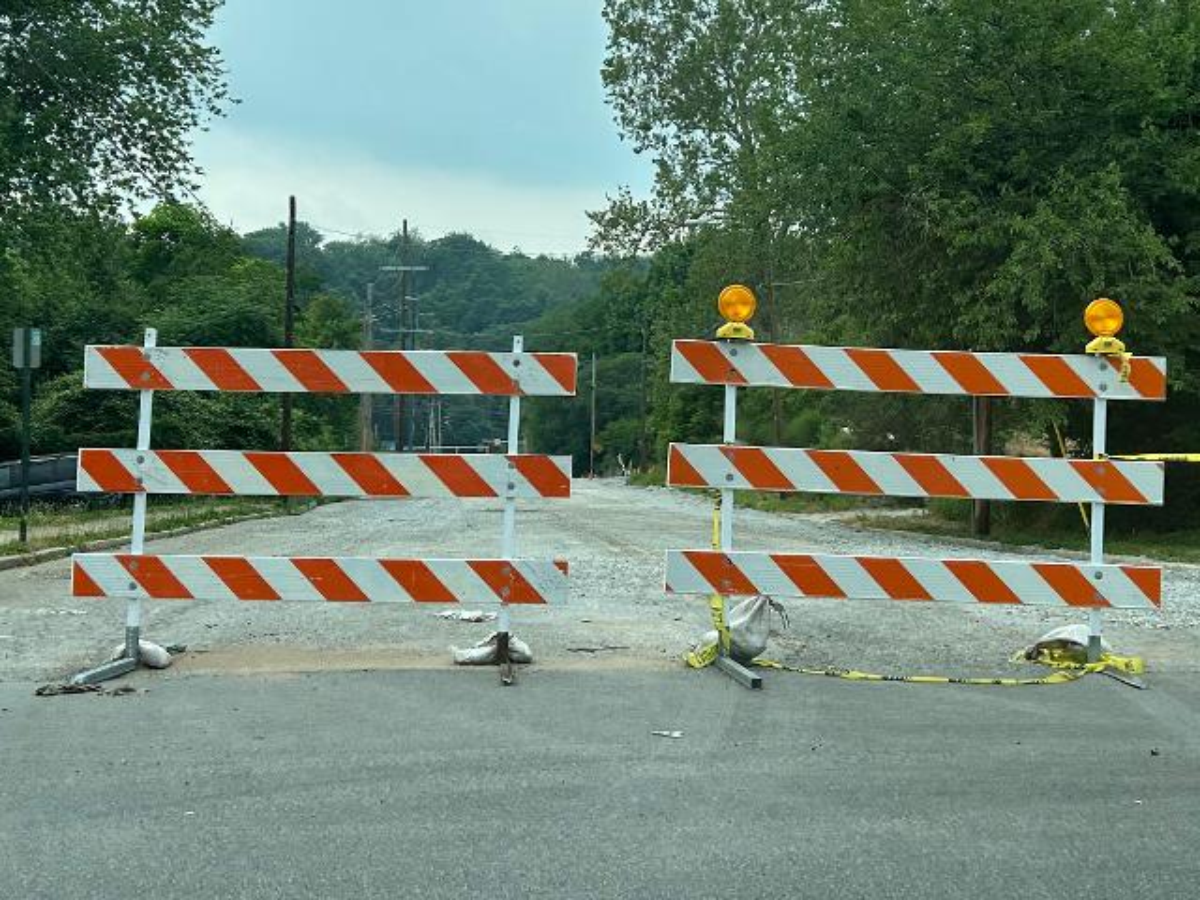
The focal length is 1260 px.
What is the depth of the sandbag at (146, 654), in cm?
710.2
